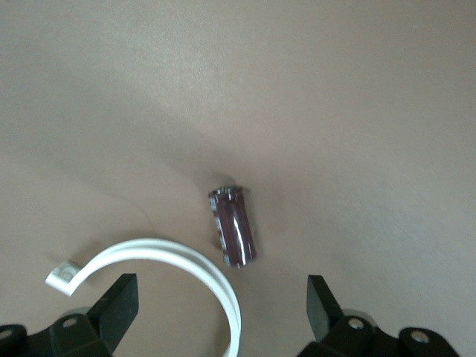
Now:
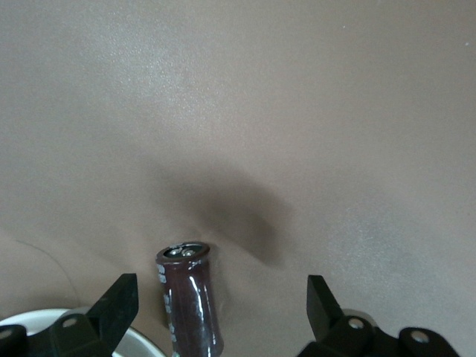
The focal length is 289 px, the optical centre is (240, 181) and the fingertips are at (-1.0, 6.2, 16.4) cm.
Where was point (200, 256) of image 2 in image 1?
[236, 191]
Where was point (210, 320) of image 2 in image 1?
[246, 236]
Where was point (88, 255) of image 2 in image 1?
[159, 200]
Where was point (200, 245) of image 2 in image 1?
[236, 186]
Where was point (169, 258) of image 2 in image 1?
[217, 193]
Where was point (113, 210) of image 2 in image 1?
[174, 169]
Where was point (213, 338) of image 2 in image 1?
[249, 247]
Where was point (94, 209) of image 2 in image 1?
[160, 169]
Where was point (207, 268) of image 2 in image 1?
[242, 200]
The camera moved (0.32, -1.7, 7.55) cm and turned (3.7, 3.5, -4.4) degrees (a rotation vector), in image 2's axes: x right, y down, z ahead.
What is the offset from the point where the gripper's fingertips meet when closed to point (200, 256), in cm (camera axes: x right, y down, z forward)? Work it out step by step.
Match in image 1: (236, 191)
Lens distortion: small
Corrected for the turn = (236, 191) rotated by (-3.7, -3.5, 4.4) degrees = (217, 209)
Shift in y = 209 - 256 = -47 px
Pixels from centre = 209 - 181 = 28 px
Depth = (focal length × move down - pixels from centre × move ahead) / shift = (289 × (-1.7) - 28 × 7.55) / (-47) = (-491.3 - 211.4) / (-47) = -702.7 / (-47) = 15.0 cm
Right of the camera = (x - centre x) × depth / focal length = (200 - 240) × 15.0 / 289 = -2.1 cm
Down from the camera = (y - centre y) × depth / focal length = (256 - 181) × 15.0 / 289 = 3.9 cm
Offset = (right, down, depth) - fingertips = (-2.1, 3.9, 15.0) - (-1.0, 6.2, 16.4) = (-1.1, -2.3, -1.4) cm
Would the fingertips close on that exact spot? no
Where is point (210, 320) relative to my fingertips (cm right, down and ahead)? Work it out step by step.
Match in image 1: (246, 236)
Lens distortion: small
Corrected for the turn = (246, 236) rotated by (-3.7, -3.5, 4.4) degrees = (223, 255)
Shift in y = 255 - 320 = -65 px
Pixels from centre = 255 - 181 = 74 px
Depth = (focal length × move down - pixels from centre × move ahead) / shift = (289 × (-1.7) - 74 × 7.55) / (-65) = (-491.3 - 558.7) / (-65) = -1050 / (-65) = 16.2 cm
Right of the camera = (x - centre x) × depth / focal length = (210 - 240) × 16.2 / 289 = -1.7 cm
Down from the camera = (y - centre y) × depth / focal length = (320 - 181) × 16.2 / 289 = 7.8 cm
Offset = (right, down, depth) - fingertips = (-1.7, 7.8, 16.2) - (-1.0, 6.2, 16.4) = (-0.7, 1.6, -0.2) cm
Would the fingertips close on that exact spot? maybe
